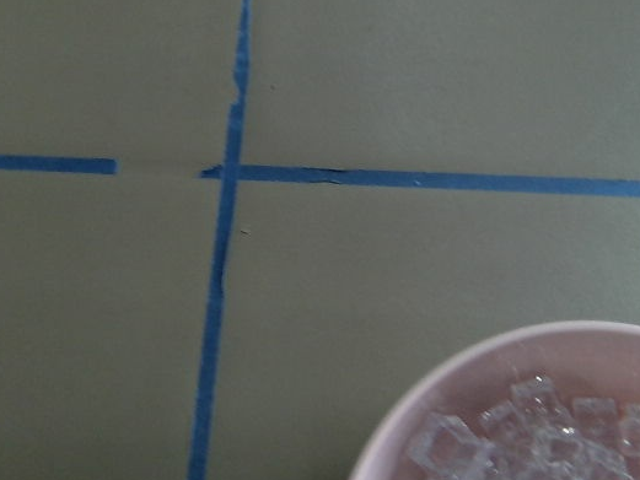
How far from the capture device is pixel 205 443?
0.310m

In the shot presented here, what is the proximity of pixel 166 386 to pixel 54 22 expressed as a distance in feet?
0.852

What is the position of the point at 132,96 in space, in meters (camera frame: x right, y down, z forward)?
(-0.122, -0.093, 0.371)

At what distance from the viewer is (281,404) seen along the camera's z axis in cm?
31.2

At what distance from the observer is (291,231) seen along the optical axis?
0.338 m

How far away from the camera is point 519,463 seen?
25.8cm

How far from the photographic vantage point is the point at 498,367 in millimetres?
251

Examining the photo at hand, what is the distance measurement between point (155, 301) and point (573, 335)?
225mm

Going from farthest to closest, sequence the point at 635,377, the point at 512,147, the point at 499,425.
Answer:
1. the point at 512,147
2. the point at 499,425
3. the point at 635,377

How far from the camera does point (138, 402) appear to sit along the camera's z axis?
319 mm

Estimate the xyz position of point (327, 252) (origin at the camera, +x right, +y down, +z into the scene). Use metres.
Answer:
(0.004, 0.007, 0.333)

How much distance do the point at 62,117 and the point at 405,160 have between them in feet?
0.733

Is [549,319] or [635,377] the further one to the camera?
[549,319]

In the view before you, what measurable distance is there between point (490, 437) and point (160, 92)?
11.15 inches

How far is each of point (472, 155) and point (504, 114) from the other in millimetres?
33

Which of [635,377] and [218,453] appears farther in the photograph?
[218,453]

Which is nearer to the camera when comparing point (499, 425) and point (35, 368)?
point (499, 425)

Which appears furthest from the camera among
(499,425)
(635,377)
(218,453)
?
(218,453)

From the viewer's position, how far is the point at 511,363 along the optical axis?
0.249m

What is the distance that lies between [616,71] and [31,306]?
15.06 inches

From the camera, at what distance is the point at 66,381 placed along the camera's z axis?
0.325 meters

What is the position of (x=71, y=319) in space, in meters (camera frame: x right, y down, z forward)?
(-0.146, 0.047, 0.334)

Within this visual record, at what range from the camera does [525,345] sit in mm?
231
